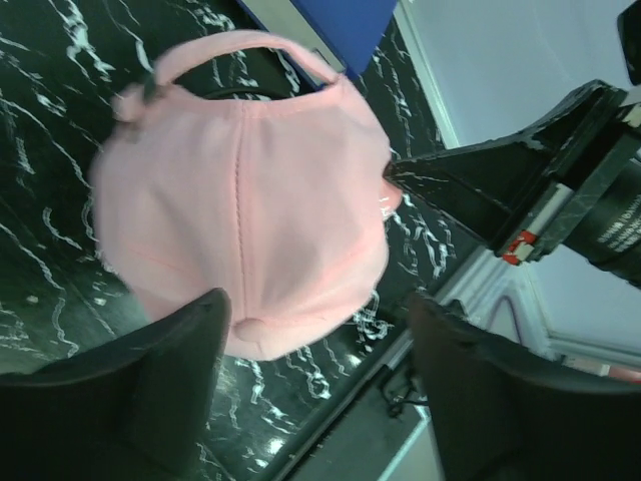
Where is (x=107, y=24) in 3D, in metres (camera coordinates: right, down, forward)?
(-0.189, -0.194, 0.340)

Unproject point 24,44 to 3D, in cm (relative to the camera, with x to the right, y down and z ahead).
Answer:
(-23.7, -15.9, 30.8)

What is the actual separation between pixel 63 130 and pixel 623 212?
0.400m

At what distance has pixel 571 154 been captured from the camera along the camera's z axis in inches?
7.93

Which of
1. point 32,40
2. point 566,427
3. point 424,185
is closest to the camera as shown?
point 566,427

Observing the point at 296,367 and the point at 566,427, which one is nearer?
the point at 566,427

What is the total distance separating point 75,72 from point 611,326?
0.891 m

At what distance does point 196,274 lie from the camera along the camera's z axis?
0.609ft

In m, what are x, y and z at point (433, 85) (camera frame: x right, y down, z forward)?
(0.171, -0.244, 0.599)

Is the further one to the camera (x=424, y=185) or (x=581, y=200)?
(x=424, y=185)

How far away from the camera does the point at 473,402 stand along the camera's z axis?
0.261 ft

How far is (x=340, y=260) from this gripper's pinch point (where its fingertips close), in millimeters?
45

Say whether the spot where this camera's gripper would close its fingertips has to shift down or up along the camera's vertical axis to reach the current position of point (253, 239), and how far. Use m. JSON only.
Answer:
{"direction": "up", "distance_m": 0.021}

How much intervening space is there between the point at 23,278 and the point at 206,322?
0.288 metres

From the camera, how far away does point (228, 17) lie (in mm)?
403

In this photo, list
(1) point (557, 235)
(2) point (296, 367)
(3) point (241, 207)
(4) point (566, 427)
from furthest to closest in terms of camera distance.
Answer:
(2) point (296, 367), (1) point (557, 235), (3) point (241, 207), (4) point (566, 427)

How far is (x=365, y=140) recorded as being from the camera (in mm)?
200

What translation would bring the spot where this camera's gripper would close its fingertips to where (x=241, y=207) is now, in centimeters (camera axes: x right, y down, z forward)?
(-3.5, -3.6, 2.8)

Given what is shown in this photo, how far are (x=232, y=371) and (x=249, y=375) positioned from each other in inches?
0.83

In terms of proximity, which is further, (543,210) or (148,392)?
(543,210)

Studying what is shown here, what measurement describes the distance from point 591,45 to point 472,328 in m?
0.569

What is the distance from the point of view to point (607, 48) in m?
0.484

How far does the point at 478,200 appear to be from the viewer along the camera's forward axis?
0.232 meters

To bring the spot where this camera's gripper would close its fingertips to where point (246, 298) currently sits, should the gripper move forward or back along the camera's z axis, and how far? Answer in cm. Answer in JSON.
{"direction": "forward", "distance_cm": 3.8}

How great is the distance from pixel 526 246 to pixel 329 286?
11.0cm

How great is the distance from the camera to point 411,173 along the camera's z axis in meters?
0.246

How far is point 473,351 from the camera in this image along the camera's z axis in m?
0.085
